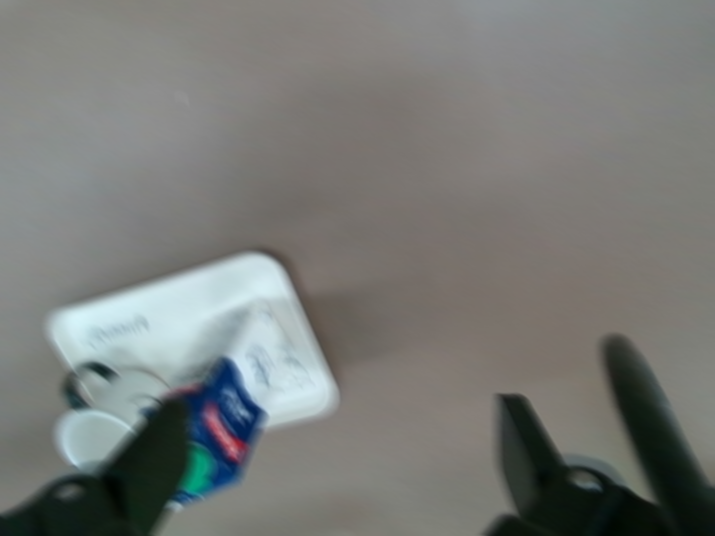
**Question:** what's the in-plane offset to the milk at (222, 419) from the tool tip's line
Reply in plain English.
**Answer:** 12.2 cm to the left and 15.3 cm down, then it's aligned.

